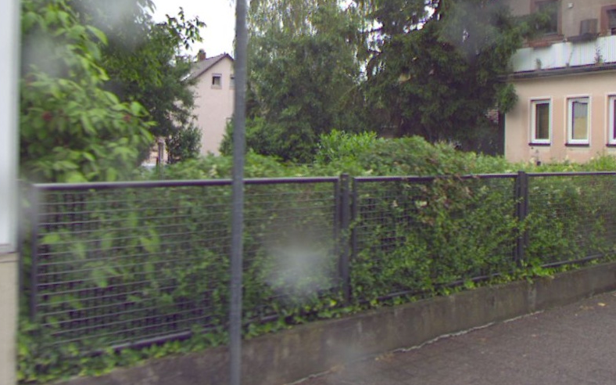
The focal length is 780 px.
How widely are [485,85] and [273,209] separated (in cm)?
2440

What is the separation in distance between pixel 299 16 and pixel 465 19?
2006cm

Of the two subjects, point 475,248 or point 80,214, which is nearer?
point 80,214

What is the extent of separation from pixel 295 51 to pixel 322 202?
3925 cm

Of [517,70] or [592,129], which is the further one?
[517,70]

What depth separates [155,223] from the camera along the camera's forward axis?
419 centimetres

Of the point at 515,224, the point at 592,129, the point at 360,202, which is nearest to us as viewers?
the point at 360,202

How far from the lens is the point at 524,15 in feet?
90.7

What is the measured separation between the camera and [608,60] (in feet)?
76.2

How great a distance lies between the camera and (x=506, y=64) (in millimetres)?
27376

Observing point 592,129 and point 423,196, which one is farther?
point 592,129

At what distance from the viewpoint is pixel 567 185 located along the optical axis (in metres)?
7.44

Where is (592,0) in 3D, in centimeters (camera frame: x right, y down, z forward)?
(1005, -665, 2896)

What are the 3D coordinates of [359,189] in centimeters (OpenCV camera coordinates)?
(32, -2, 512)

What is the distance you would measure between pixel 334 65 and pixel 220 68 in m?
18.4

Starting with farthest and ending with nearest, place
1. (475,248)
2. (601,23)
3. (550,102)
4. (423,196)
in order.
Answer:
(601,23), (550,102), (475,248), (423,196)

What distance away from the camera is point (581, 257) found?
300 inches

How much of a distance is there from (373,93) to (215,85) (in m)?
31.2

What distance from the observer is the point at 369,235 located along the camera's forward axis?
5284 mm

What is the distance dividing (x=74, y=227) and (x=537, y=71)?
22986 mm

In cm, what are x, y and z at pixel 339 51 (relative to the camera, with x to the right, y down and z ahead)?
(160, -732, 4188)

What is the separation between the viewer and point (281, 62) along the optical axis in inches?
1714

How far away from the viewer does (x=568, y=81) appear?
24.8 m
